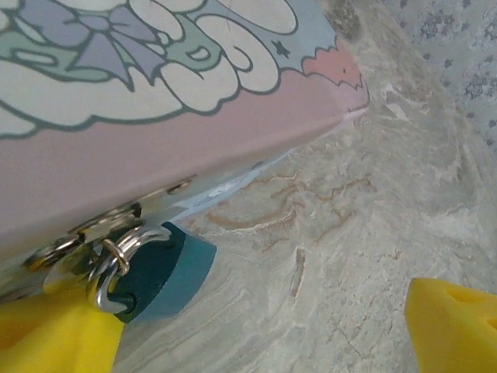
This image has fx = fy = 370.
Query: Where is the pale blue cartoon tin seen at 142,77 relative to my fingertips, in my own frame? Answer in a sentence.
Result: Getting the fingertips onto the pale blue cartoon tin seen at 142,77 requires moving 0.020 m left, 0.058 m up and 0.007 m back.
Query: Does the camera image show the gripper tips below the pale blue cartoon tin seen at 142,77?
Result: Yes.
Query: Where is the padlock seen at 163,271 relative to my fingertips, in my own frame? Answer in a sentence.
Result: Getting the fingertips onto the padlock seen at 163,271 requires moving 0.024 m left, 0.008 m up and 0.000 m back.
